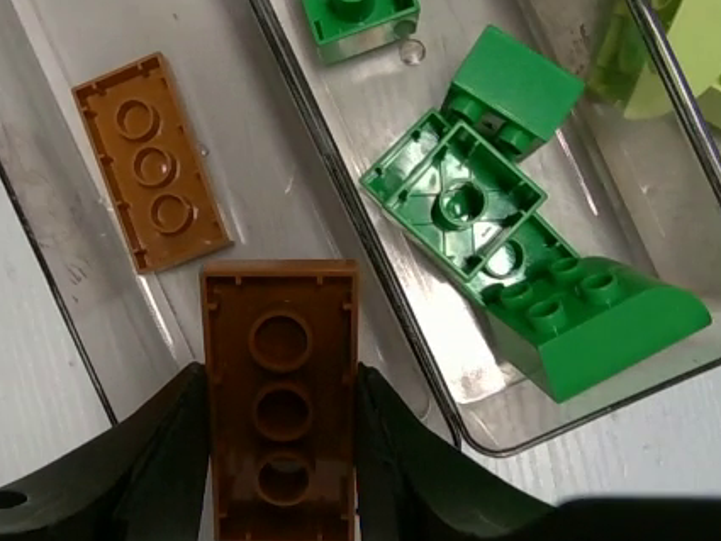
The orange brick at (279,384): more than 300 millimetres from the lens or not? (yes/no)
no
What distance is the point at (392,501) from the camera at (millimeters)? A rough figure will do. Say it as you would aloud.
eighty-two millimetres
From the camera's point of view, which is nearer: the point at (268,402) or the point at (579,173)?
the point at (268,402)
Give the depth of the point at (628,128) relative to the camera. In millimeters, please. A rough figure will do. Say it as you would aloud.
one hundred ninety-seven millimetres
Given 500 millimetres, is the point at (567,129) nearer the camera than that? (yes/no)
yes
